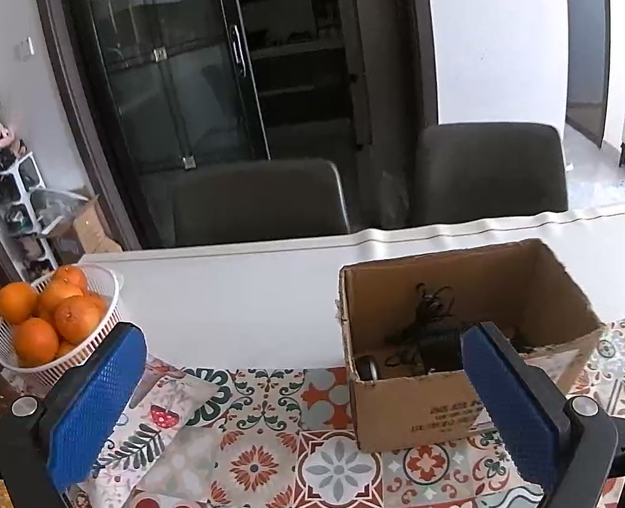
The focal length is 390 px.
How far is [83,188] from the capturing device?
1630 millimetres

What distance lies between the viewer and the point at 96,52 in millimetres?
1327

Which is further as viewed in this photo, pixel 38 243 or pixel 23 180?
pixel 38 243

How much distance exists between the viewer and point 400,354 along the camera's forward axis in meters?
0.47

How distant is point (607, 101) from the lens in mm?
2139

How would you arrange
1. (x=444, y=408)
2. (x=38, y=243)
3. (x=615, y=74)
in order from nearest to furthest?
(x=444, y=408) → (x=38, y=243) → (x=615, y=74)

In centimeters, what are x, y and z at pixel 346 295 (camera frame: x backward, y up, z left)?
(-41.9, -4.6, -3.8)

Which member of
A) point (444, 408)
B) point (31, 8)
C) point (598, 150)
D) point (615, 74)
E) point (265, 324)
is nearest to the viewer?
point (444, 408)

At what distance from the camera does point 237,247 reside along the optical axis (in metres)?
0.74

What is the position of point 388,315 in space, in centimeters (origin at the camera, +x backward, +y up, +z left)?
(-44.1, -7.2, -8.8)

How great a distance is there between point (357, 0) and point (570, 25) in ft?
9.21

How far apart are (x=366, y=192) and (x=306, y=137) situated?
1.46 metres

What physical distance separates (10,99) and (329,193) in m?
1.74

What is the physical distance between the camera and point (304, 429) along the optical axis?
419mm

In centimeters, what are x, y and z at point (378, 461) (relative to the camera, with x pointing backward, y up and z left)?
(-37.1, -22.6, -7.1)

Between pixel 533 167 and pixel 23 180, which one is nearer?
pixel 533 167

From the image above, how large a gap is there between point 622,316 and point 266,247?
63.4 cm

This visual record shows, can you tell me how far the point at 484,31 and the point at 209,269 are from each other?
50.03 inches

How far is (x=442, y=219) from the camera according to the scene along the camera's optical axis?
0.86 m

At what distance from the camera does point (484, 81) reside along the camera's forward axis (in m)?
1.27

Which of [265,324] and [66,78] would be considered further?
[66,78]

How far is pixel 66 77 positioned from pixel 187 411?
1586mm

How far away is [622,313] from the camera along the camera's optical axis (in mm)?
438
